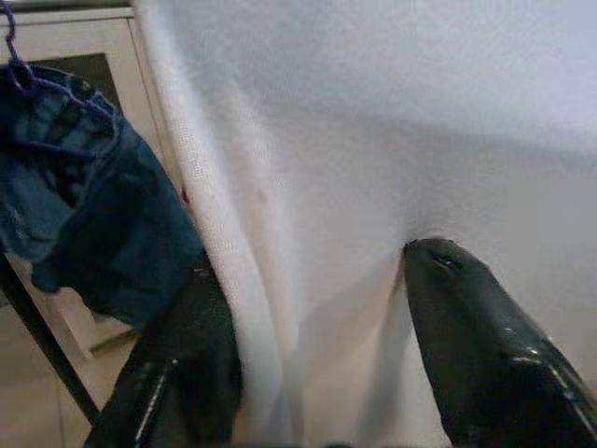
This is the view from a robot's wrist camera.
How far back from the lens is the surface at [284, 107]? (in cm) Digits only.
8.4
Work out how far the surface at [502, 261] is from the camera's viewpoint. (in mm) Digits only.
106
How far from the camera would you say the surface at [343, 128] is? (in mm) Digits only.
83
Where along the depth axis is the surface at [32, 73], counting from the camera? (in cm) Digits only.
47.7
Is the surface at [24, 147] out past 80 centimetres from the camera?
No.
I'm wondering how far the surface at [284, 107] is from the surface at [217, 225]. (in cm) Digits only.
3.3
